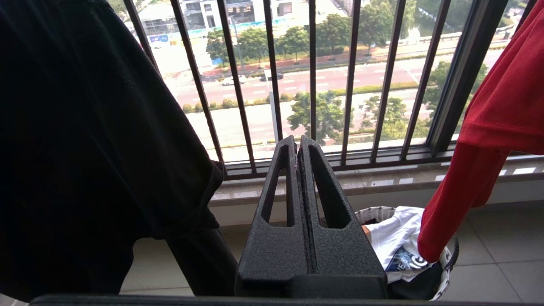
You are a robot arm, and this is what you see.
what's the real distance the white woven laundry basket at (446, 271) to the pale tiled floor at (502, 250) 58.3 cm
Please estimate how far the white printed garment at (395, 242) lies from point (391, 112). 49.6 cm
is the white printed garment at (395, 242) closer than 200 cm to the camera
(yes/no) Yes
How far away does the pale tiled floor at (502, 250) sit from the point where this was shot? 117.3 cm
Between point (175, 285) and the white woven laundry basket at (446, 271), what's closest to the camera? The white woven laundry basket at (446, 271)
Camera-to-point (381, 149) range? 120.6 cm
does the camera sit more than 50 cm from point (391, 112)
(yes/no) Yes
